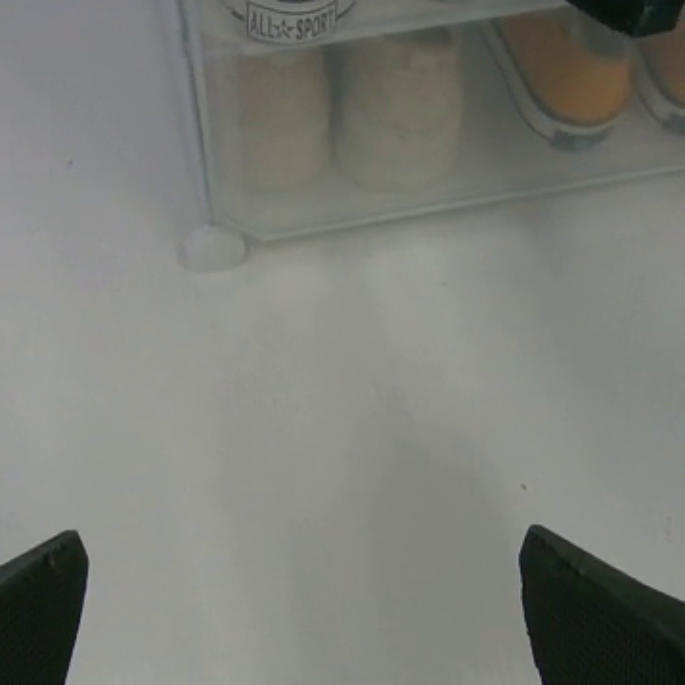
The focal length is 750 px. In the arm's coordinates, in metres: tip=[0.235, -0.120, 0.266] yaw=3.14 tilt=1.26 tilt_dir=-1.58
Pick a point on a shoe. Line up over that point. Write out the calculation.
Shoe: pixel (565, 66)
Spot straight below the gripper: (292, 671)
Gap right in the image: about 0.162 m
Gap up in the image: about 0.340 m
Image right, in the arm's axes = (cos(yaw), sin(yaw)) = (cos(3.14), sin(3.14)) = (-1.000, 0.002)
Image up, in the arm's axes = (-sin(yaw), cos(yaw)) = (-0.002, -1.000)
Move = gap right * image right + gap up * image up = 0.162 * (-1.000, 0.002) + 0.340 * (-0.002, -1.000) = (-0.163, -0.340) m
New position = tip + move = (0.235, -0.120) + (-0.163, -0.340) = (0.072, -0.460) m
Length of the move = sqrt((-0.163)^2 + (-0.340)^2) = 0.377 m
Lined up to begin with (within 0.02 m)? 0.377 >= 0.02, so no
